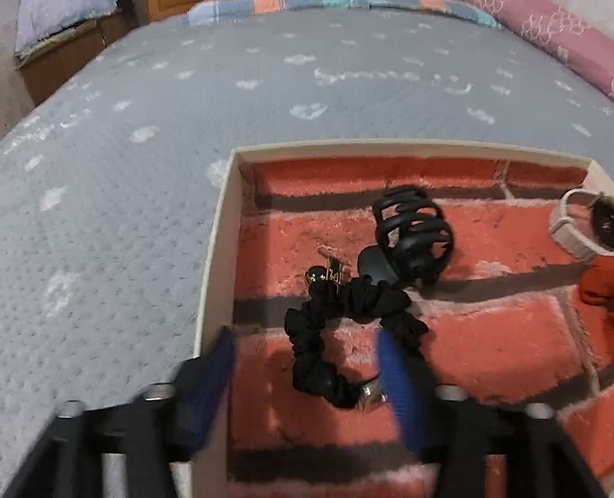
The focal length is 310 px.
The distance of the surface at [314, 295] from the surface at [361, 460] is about 3 in.
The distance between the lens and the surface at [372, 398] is 5 in.
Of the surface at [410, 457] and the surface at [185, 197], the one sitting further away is the surface at [185, 197].
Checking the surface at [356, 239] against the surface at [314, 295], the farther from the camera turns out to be the surface at [356, 239].
